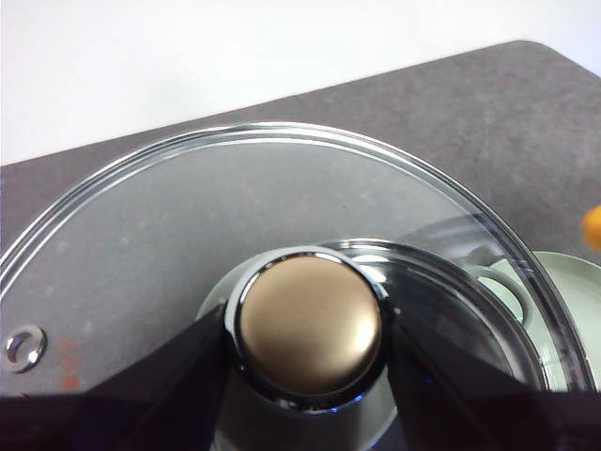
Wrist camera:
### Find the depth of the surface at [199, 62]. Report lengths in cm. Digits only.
68.1

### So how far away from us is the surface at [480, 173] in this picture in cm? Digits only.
65.9

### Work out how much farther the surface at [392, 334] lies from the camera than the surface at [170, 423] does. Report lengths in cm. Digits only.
2.9

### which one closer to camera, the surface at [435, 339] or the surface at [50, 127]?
surface at [435, 339]

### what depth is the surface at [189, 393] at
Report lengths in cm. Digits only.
9.1

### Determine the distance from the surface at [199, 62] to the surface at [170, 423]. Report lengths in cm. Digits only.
68.4

